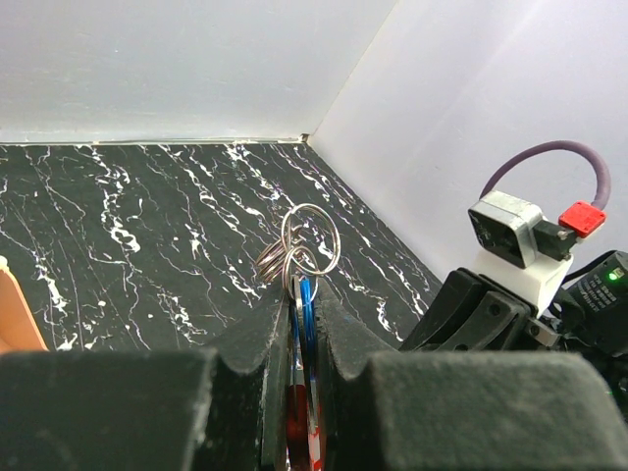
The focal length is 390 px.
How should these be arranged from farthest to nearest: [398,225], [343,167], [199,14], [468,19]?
[343,167]
[398,225]
[468,19]
[199,14]

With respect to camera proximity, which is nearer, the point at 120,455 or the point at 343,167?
the point at 120,455

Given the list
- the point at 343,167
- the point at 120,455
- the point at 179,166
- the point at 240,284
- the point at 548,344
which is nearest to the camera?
the point at 120,455

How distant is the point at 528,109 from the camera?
26.55 inches

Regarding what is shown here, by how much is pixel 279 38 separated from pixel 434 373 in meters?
0.745

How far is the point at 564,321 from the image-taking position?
0.910 ft

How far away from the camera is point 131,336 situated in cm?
38.2

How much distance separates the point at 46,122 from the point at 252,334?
0.565m

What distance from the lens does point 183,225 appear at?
0.528 metres

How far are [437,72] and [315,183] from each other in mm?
328

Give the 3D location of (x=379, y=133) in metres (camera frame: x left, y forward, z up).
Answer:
(-0.163, 0.865, 0.234)

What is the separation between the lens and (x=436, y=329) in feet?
0.852

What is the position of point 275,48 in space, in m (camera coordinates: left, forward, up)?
(0.057, 0.687, 0.340)

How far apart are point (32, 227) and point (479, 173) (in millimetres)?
724

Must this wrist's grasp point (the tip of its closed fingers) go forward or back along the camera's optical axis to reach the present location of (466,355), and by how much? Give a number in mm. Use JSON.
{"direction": "back", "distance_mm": 116}

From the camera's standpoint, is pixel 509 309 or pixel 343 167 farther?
pixel 343 167

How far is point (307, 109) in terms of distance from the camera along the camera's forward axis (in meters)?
0.883

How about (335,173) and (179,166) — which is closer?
(179,166)

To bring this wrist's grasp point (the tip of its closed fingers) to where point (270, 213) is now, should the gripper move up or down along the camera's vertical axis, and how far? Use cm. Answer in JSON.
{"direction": "up", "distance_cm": 6.0}

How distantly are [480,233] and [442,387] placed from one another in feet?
0.844

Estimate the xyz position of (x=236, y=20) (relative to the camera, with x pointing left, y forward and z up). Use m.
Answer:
(0.109, 0.595, 0.340)

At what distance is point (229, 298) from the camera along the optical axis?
47.7cm

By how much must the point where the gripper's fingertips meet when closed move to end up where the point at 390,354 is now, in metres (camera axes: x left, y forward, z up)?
(-0.009, -0.116, 0.009)

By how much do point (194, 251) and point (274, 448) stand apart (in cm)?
46.0

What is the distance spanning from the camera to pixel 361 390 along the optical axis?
3.3 centimetres

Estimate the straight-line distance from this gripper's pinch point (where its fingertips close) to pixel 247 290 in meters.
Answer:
0.364

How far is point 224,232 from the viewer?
55.9 centimetres
